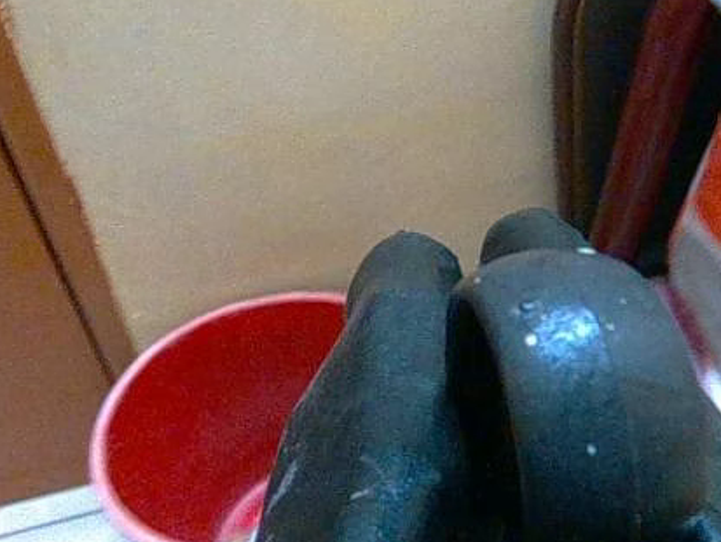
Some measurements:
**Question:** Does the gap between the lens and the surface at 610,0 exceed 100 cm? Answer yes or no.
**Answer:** no

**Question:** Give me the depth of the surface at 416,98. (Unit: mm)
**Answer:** about 578 mm

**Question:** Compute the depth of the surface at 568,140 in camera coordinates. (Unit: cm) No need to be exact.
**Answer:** about 58 cm

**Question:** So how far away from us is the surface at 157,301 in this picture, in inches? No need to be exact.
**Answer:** about 27 in

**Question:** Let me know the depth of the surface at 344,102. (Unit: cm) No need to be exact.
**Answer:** about 57 cm

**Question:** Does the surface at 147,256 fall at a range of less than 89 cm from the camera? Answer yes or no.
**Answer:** yes

